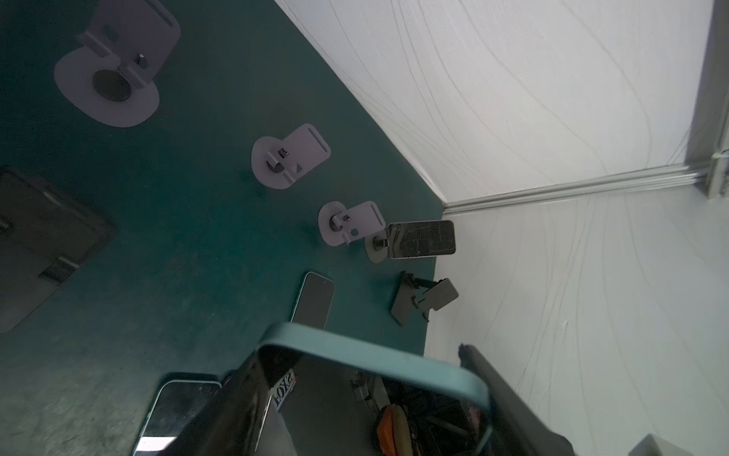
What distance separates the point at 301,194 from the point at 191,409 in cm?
32.2

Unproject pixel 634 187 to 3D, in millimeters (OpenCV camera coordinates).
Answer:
(647, -66, 602)

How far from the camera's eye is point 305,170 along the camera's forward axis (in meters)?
0.401

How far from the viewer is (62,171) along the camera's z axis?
26.6 centimetres

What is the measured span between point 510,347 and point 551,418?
13.5 cm

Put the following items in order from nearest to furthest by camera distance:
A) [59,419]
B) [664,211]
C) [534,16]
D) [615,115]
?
[59,419]
[534,16]
[615,115]
[664,211]

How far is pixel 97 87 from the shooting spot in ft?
0.947

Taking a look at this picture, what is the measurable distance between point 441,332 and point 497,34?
0.682m

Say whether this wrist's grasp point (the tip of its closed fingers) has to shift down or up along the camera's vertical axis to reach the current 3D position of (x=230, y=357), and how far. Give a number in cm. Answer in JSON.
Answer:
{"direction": "down", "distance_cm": 13.1}

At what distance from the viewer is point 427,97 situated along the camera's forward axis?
1.887ft

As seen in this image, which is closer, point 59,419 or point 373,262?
point 59,419

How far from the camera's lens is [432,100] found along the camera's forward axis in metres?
0.580

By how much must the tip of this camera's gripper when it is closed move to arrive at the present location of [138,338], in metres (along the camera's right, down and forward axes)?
(-0.254, 0.078, 0.200)

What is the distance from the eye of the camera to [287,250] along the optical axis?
1.444 feet

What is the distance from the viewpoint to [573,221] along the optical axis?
657 mm

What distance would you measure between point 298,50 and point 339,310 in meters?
0.486

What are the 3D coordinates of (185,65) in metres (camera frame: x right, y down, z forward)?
(-0.246, -0.201, 0.361)

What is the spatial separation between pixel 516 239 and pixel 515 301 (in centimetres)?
16.7

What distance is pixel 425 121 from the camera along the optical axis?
0.635 metres

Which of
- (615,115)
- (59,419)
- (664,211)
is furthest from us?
(664,211)

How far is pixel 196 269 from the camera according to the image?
13.44 inches

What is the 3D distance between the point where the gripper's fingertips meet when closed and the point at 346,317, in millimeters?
442

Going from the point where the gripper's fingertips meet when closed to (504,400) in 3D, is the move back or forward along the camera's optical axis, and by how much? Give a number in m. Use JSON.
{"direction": "back", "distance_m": 0.025}

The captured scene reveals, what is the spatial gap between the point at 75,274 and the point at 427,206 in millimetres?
743

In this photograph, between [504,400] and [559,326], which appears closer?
[504,400]

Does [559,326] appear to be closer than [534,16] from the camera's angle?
No

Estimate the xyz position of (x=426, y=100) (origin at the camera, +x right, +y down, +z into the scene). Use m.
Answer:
(0.149, -0.250, 0.581)
